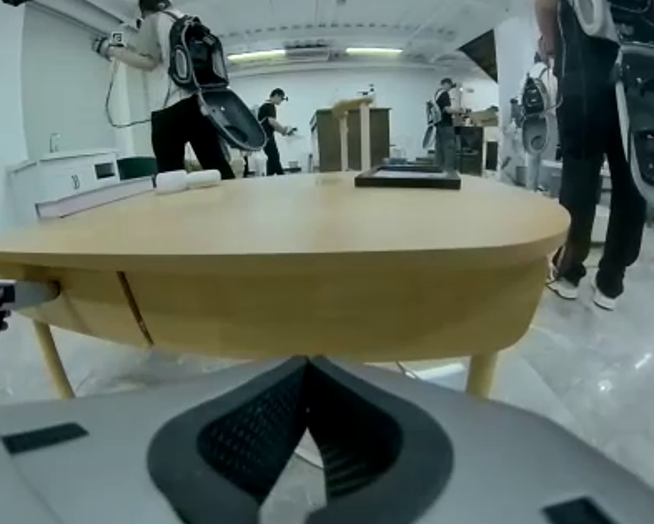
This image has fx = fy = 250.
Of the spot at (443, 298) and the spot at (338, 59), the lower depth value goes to the spot at (443, 298).
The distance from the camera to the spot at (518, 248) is 146 mm.
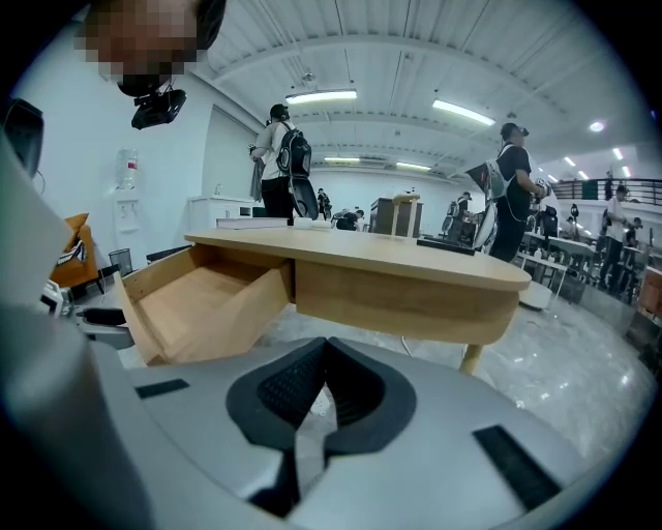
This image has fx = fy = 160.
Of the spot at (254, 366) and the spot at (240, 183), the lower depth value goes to the spot at (254, 366).
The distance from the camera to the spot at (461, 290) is 189 mm.
